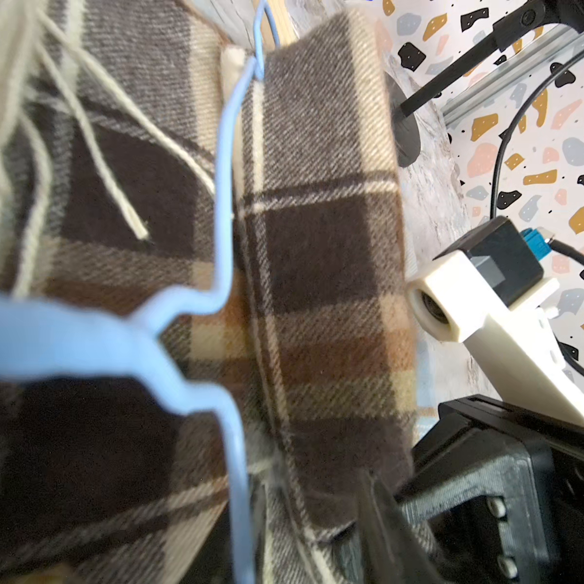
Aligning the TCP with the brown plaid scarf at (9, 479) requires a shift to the left.
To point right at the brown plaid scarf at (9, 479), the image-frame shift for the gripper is up.
